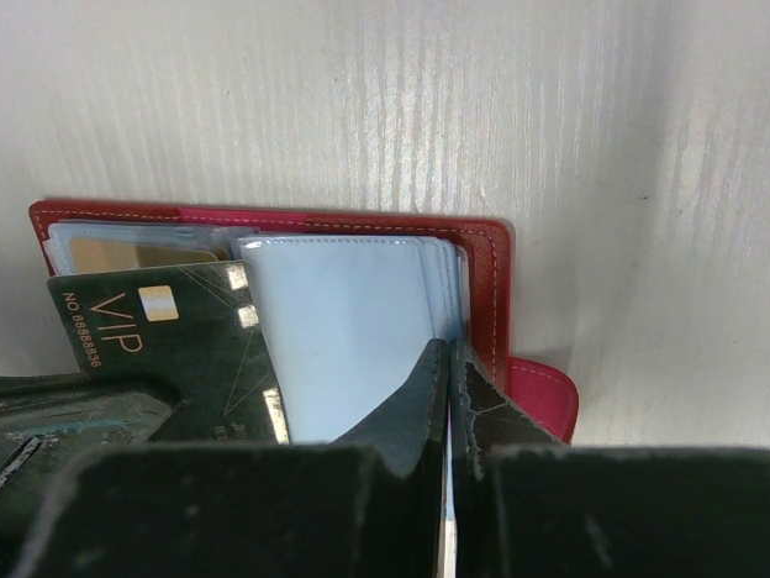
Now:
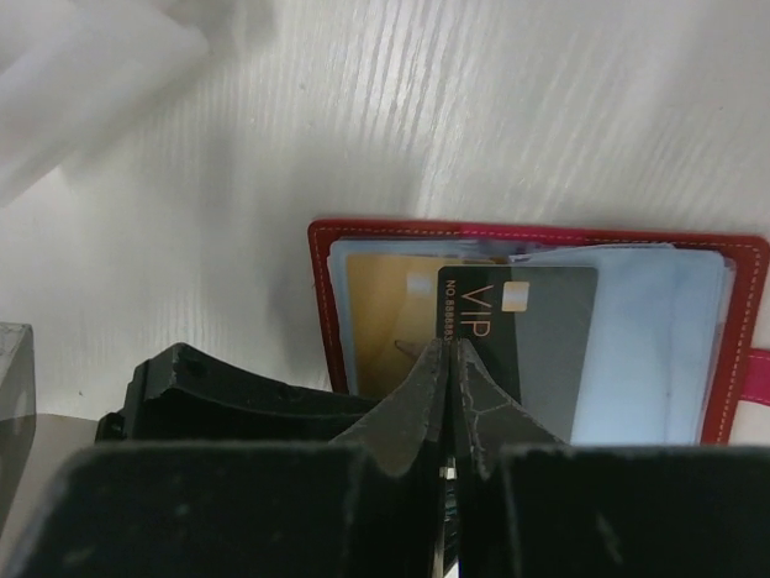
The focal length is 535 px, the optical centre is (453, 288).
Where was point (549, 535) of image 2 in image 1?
on the gripper
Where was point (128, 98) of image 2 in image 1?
out of view
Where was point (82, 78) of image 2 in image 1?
out of view
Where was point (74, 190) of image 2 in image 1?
out of view
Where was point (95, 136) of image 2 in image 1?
out of view
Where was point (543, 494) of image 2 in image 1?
on the gripper
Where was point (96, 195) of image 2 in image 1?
out of view
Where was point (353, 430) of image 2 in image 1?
on the gripper
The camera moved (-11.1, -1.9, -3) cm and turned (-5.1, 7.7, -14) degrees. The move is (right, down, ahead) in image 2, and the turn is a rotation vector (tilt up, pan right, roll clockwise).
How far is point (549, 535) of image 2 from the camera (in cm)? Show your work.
Same point in image 1: it moves with the camera, so can't triangulate
Depth ≈ 3.1 cm
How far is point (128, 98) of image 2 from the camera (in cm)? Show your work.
Same point in image 1: out of view, so can't triangulate
Depth ≈ 17.0 cm
